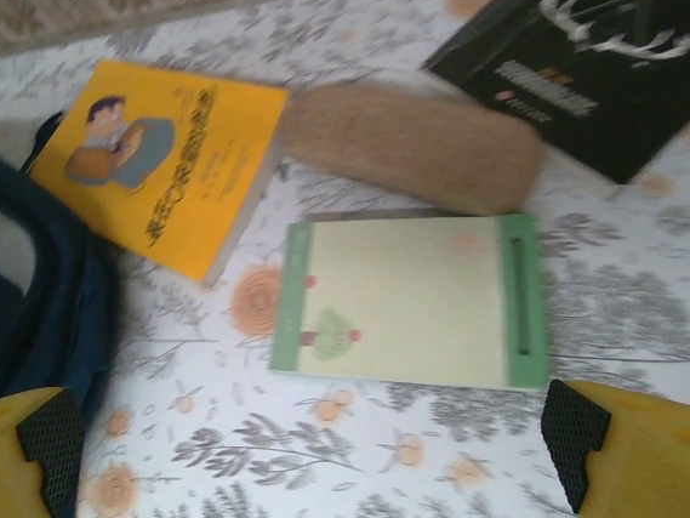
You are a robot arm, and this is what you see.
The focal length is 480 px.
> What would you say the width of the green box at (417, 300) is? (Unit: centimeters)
~9.3 cm
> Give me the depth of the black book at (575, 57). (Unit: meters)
~0.292 m
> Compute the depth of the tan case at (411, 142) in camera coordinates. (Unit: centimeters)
~27.2 cm
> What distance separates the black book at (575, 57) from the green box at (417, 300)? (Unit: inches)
~7.2 in
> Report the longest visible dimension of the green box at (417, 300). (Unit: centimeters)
~14.2 cm
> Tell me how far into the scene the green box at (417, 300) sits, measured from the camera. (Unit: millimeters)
~255 mm
